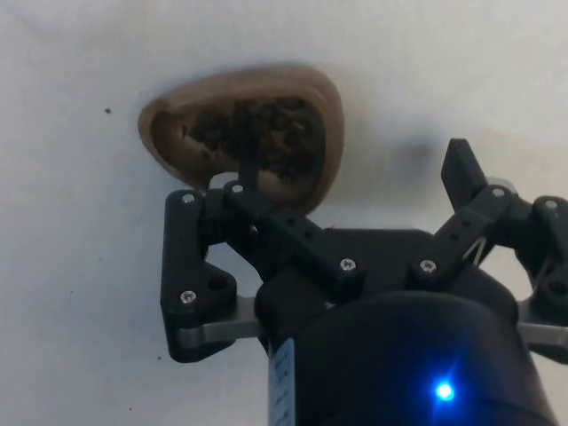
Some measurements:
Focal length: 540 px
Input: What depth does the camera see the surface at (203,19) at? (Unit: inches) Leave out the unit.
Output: 9.3
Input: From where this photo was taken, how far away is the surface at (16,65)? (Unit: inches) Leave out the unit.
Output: 10.0
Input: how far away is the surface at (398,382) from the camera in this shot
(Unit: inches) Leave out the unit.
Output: 4.0
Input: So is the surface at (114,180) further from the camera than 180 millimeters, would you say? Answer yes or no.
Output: yes
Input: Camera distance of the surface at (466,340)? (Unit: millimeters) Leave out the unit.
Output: 110
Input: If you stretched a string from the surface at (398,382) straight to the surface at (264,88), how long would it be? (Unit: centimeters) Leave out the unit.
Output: 16.4
